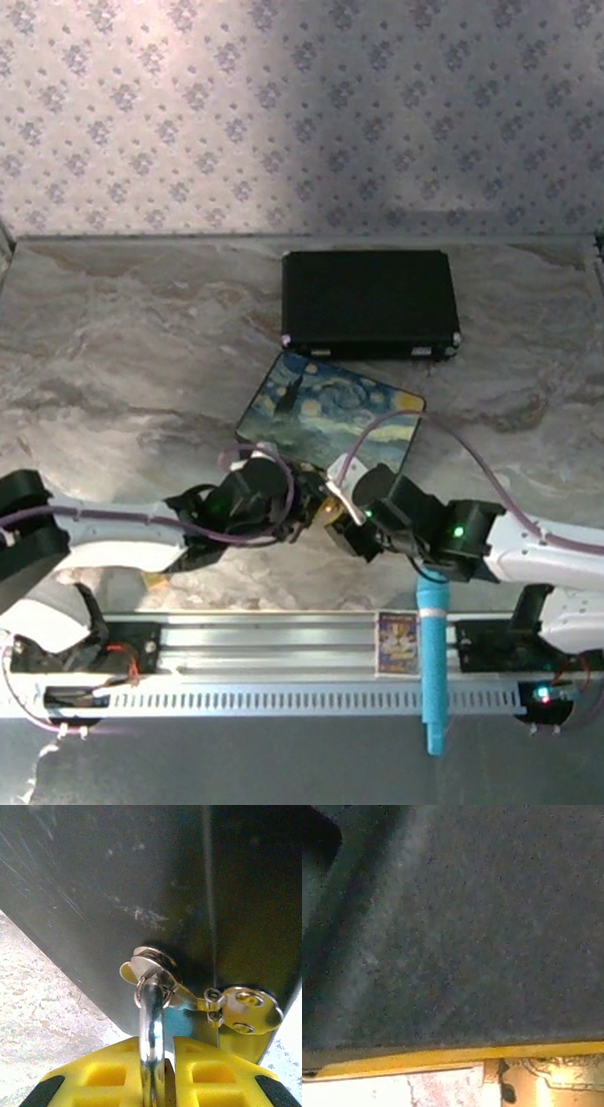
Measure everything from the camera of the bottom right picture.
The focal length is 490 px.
camera range to the padlock at pixel column 568, row 1092 - 77mm
viewer distance to the point at column 550, row 1000 - 50mm
the point at column 423, row 1088 depth value - 166mm
dist the padlock at pixel column 568, row 1092 to the point at column 372, row 909 - 47mm
the point at column 580, row 1093 z distance from camera - 77mm
viewer distance to the point at column 345, row 864 - 53mm
distant one of the point at column 373, row 917, the point at column 345, row 1098 - The point at column 345, row 1098
